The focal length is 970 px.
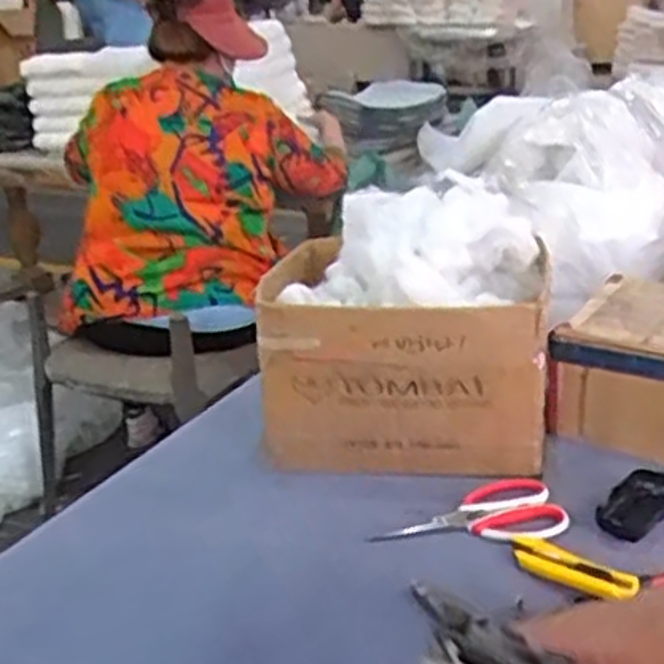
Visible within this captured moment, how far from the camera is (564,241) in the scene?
6.668ft

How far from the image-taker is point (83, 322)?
7.512 feet

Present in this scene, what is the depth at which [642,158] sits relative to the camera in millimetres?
2138

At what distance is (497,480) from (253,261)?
4.192ft

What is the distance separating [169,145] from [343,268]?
1.153m

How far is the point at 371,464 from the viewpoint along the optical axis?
1051mm

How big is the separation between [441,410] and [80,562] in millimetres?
387

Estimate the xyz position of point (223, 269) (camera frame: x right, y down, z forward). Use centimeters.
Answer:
(-23.7, -13.6, 215.7)

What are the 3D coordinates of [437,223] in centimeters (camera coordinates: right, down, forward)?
(11.4, -11.7, 104.6)

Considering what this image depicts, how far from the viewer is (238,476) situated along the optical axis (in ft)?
3.445

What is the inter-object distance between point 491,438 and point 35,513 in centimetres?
190.0

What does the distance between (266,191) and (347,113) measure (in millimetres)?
473

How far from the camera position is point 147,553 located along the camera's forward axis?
954mm

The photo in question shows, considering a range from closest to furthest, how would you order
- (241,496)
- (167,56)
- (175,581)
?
(175,581) → (241,496) → (167,56)

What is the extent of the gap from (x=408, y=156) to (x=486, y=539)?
6.516ft

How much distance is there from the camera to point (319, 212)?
111.82 inches

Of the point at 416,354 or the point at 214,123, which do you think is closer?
the point at 416,354

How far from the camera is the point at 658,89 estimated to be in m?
2.443

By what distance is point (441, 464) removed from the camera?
1.039m

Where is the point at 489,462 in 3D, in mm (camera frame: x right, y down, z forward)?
(166, 138, 1014)

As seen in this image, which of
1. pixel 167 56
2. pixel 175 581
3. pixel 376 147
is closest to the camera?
pixel 175 581

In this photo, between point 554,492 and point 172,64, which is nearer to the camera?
point 554,492

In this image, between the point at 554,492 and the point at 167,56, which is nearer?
the point at 554,492
